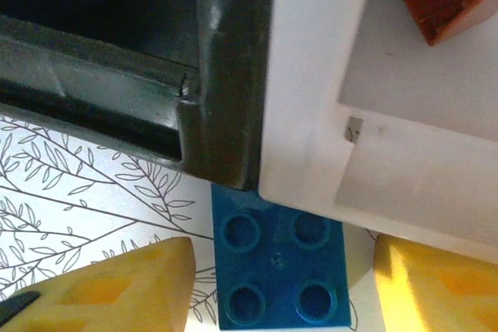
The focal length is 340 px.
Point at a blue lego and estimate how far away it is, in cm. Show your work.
Location: (281, 257)
Endpoints: (216, 258), (343, 252)
Apparent size = √((343 − 216)² + (258 − 252)²) = 127 px
True size ≈ 3.1 cm
Distance = focal length × true size ÷ apparent size = 340 × 3.1 ÷ 127 = 8.3 cm
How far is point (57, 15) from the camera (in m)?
0.105
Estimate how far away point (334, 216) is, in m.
0.065
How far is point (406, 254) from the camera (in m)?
0.075
